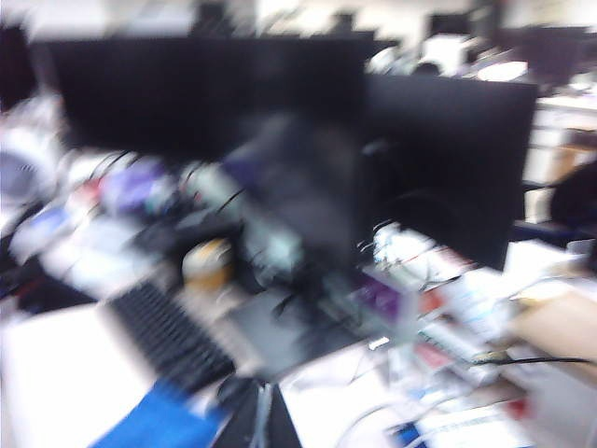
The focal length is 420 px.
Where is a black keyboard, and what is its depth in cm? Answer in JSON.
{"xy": [185, 357], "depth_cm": 77.3}
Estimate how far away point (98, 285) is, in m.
1.05
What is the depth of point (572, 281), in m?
0.95
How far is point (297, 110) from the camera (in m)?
0.70
